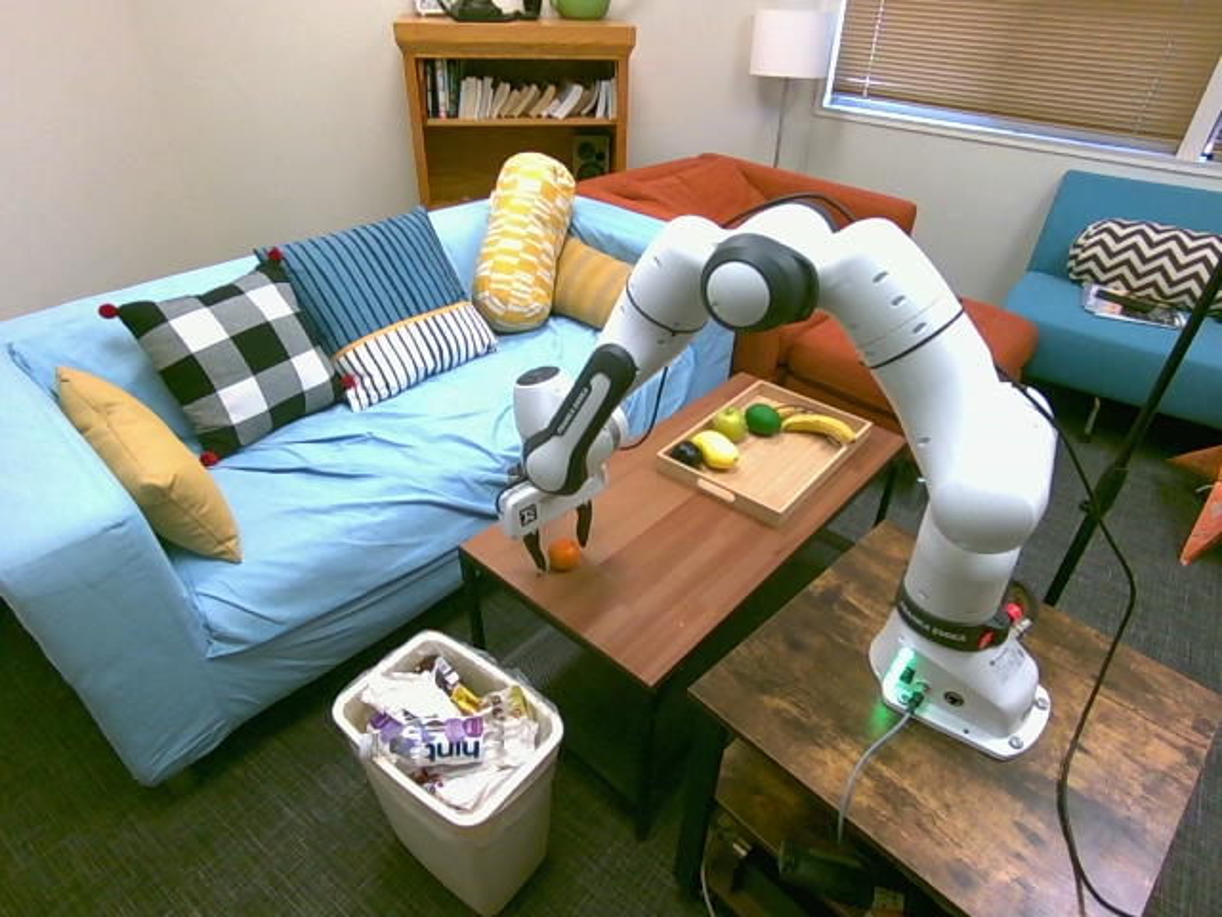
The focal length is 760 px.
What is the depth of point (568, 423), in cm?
99.5
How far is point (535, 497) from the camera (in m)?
1.191
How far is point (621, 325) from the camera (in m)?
0.940
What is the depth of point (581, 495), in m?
1.255
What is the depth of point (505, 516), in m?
1.182
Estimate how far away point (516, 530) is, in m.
1.189
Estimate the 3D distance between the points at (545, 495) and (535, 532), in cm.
6.6
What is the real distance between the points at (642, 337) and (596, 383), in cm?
8.2
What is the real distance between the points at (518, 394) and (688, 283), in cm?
34.3
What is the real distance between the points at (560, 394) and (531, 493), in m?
0.175
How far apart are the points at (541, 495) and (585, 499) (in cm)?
9.5
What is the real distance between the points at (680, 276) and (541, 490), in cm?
45.0
